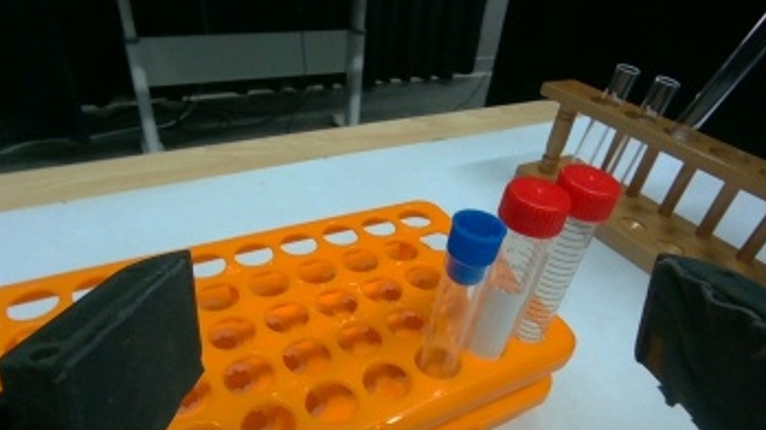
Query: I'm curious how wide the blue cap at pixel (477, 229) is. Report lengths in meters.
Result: 0.015 m
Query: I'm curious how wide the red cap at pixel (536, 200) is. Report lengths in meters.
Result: 0.020 m
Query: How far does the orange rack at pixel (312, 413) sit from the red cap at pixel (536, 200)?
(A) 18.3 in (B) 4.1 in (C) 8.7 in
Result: (B)
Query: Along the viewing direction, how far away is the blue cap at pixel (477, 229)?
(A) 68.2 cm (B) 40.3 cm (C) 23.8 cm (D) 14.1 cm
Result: (D)
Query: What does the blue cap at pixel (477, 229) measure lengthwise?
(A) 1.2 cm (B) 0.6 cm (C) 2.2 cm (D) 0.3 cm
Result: (C)
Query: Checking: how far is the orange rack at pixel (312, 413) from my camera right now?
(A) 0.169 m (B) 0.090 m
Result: (A)
